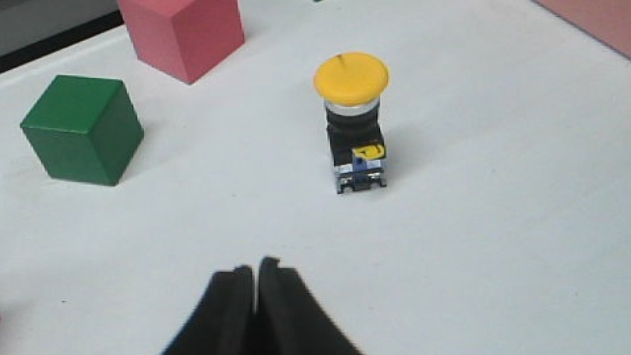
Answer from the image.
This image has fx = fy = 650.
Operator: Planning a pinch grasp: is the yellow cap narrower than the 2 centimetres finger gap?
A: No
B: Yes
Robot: A
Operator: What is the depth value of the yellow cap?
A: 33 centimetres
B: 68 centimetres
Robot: A
